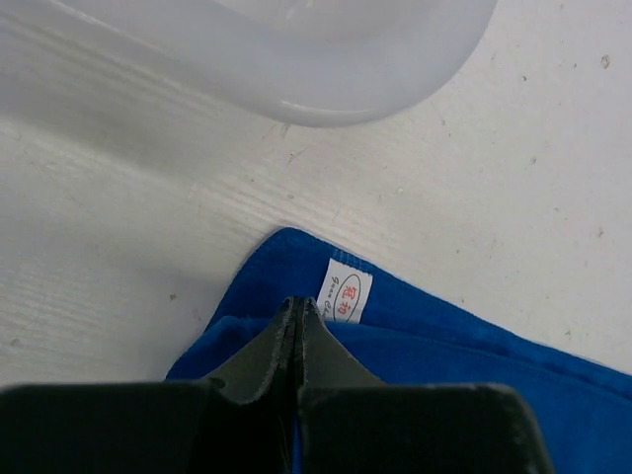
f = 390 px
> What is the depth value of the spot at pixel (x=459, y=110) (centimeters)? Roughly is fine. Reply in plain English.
The camera is 20 cm from the spot at pixel (x=459, y=110).
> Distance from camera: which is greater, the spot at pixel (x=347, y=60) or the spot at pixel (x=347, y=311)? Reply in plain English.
The spot at pixel (x=347, y=311) is further.
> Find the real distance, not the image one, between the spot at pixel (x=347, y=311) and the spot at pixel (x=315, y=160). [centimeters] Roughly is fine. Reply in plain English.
I get 7 cm.
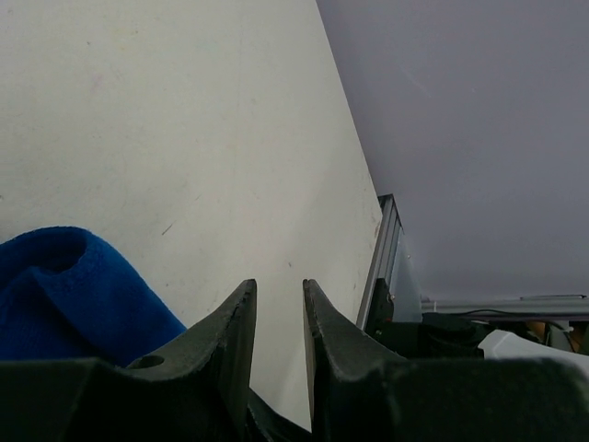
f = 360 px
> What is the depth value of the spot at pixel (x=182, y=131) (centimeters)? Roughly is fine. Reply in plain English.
The camera is 23 cm from the spot at pixel (x=182, y=131).
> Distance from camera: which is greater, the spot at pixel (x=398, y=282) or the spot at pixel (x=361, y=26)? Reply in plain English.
The spot at pixel (x=398, y=282) is further.
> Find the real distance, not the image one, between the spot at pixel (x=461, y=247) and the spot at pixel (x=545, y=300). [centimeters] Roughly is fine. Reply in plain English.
I get 21 cm.
